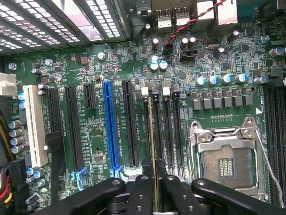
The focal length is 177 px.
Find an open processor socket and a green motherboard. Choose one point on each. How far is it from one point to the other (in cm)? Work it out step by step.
Open processor socket: pixel (225, 163), depth ≈ 18.3 cm
Green motherboard: pixel (134, 58), depth ≈ 18.7 cm
Difference across the image ≈ 14.6 cm
Depth difference = 18.7 − 18.3 = 0.4 cm
Distance = √(difference across the image² + depth difference²) = √(14.6² + 0.4²) = 14.6 cm
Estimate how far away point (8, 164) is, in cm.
17.9
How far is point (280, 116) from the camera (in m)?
0.177
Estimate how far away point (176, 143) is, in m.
0.186
